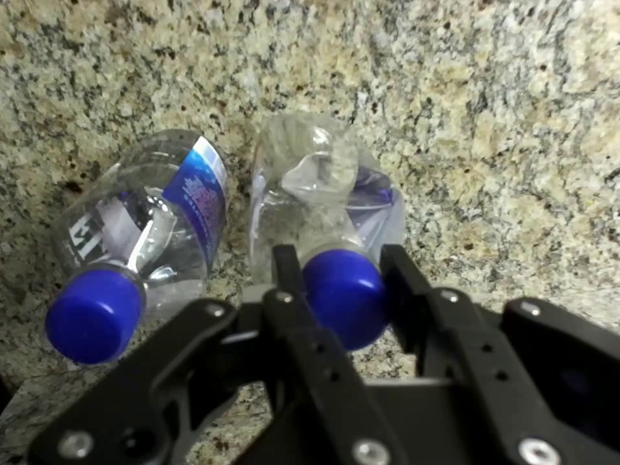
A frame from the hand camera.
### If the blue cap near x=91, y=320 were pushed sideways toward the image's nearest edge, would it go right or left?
left

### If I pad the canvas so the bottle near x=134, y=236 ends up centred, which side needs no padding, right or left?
right

